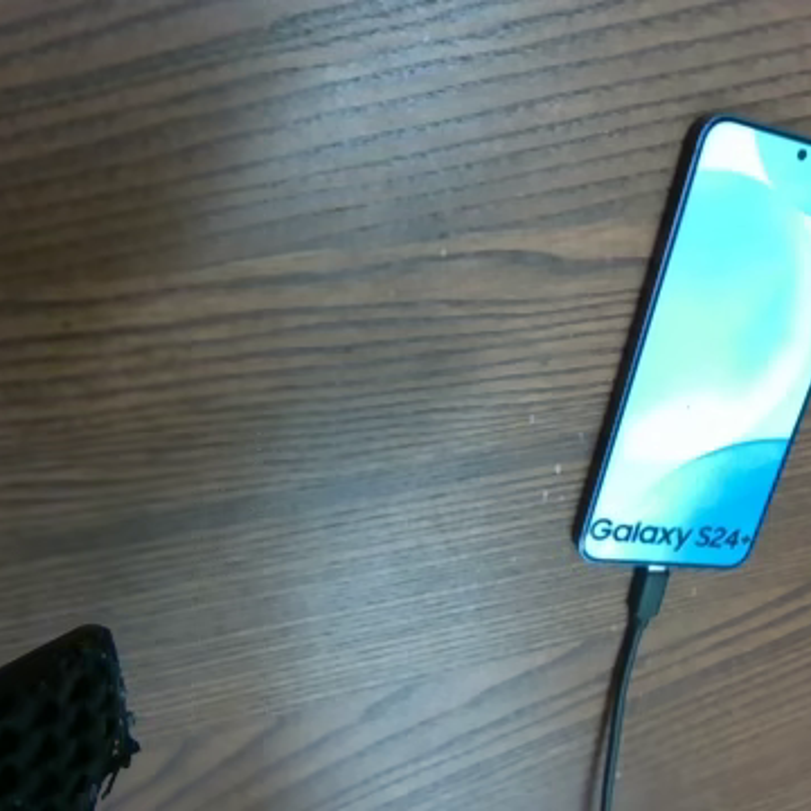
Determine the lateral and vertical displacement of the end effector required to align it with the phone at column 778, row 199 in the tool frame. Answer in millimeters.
The gripper should go 97 millimeters to the right and 29 millimeters up.
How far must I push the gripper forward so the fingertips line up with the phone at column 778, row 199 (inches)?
6.8 inches in the pointing direction.
